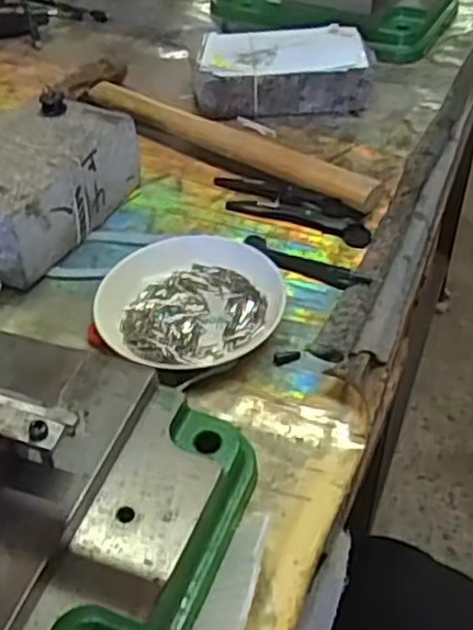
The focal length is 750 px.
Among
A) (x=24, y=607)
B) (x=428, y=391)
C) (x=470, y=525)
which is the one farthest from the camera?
(x=428, y=391)

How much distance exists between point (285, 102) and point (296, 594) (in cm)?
43.2

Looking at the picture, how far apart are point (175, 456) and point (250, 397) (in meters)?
0.081

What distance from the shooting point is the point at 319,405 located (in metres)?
0.427

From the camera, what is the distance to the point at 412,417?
1080mm

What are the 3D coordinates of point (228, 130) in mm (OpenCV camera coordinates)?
(-7, -152, 614)

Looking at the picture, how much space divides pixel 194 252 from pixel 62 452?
0.200 m

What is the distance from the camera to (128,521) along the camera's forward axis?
336mm

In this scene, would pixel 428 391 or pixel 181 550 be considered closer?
pixel 181 550

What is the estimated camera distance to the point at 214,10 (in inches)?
32.07

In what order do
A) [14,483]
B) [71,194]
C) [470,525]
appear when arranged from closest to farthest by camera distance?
[14,483]
[71,194]
[470,525]

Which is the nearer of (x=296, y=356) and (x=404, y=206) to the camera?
(x=296, y=356)

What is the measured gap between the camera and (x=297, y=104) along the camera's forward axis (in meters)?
0.648

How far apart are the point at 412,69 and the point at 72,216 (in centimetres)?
36.4

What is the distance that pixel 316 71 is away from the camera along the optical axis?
2.054 ft

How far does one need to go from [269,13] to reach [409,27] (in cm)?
13.6

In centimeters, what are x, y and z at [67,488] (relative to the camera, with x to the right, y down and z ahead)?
(-7.6, 7.8, 33.5)

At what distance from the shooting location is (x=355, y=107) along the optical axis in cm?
65.1

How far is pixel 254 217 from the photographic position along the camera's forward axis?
555 mm

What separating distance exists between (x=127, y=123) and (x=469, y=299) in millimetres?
823

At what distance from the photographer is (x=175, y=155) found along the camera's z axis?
62.1cm

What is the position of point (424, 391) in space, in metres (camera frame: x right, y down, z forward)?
(0.269, 0.110, 1.106)

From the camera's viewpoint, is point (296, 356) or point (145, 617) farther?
point (296, 356)
